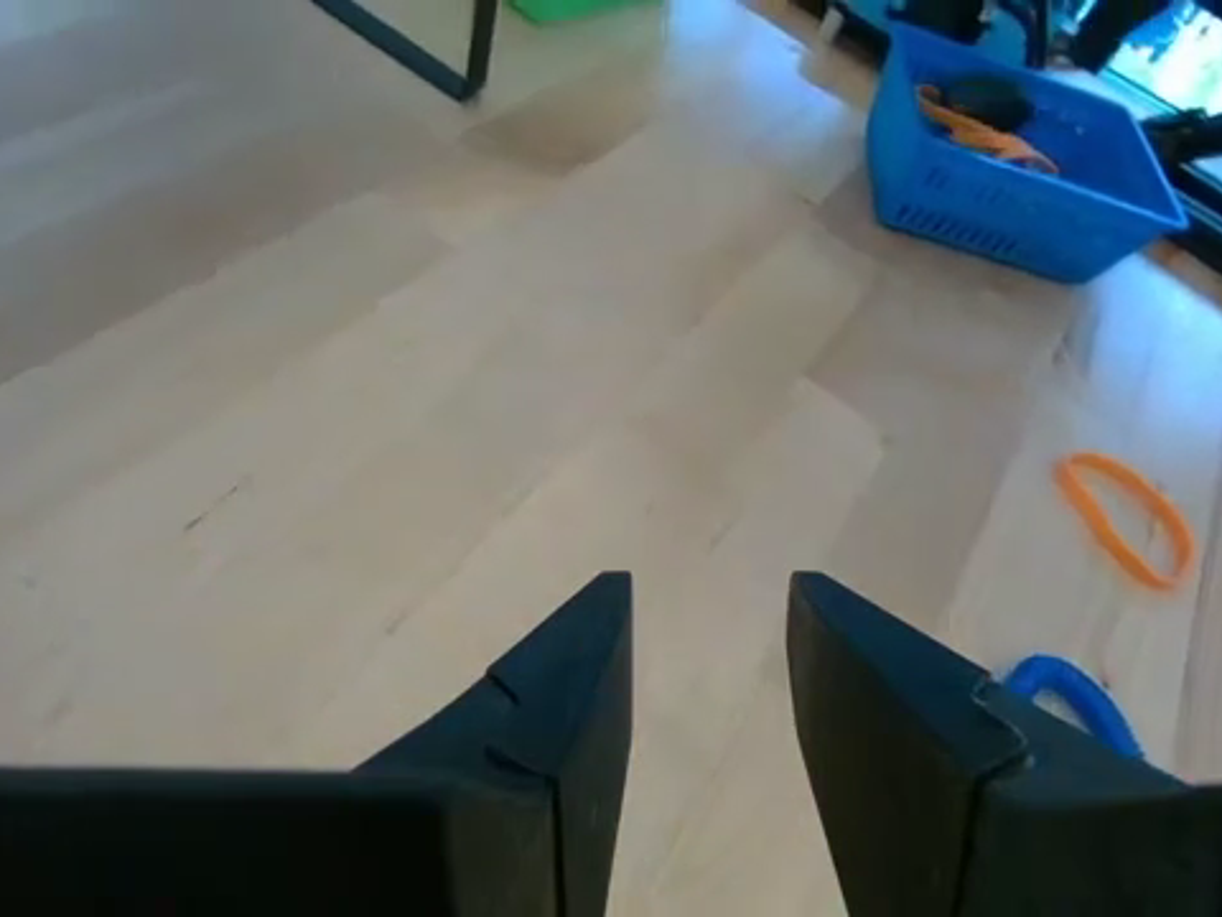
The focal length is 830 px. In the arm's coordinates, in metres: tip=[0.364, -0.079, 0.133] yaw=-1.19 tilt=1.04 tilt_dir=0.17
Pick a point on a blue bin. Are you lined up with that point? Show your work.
Blue bin: pixel (1057, 225)
Going straight down, the gripper lands at: (497, 846)
Offset right in the image ≈ 0.245 m
Offset up in the image ≈ 0.296 m
Image right, in the arm's axes = (cos(yaw), sin(yaw)) = (cos(-1.19), sin(-1.19)) = (0.372, -0.928)
Image up, in the arm's axes = (-sin(yaw), cos(yaw)) = (0.928, 0.372)
Move = offset right × image right + offset up × image up = 0.245 × (0.372, -0.928) + 0.296 × (0.928, 0.372) = (0.366, -0.117) m
Target = tip + move = (0.364, -0.079) + (0.366, -0.117) = (0.730, -0.196) m
Distance to move = √(0.366² + (-0.117)²) = 0.384 m
Lined up (within 0.02 m)? 0.384 ≥ 0.02, so no
